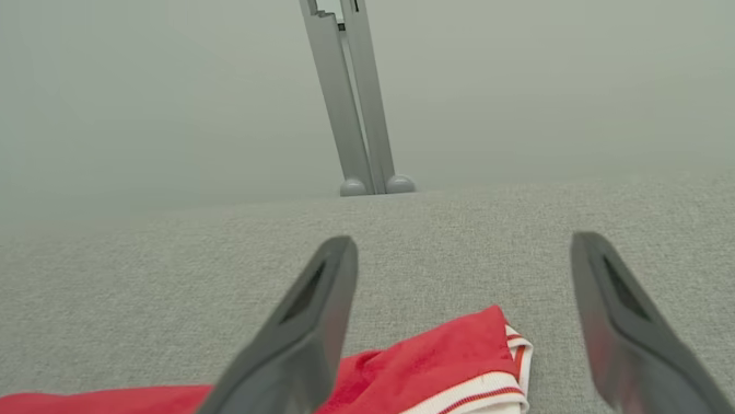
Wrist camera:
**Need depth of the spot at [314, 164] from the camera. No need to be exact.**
~787 mm

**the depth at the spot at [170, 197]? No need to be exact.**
~867 mm

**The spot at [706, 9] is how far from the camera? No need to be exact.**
~569 mm

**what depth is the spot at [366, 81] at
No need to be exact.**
~710 mm

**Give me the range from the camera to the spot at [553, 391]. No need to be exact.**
~243 mm

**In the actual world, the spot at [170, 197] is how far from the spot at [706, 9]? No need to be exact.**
~773 mm

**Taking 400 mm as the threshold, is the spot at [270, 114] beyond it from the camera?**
yes

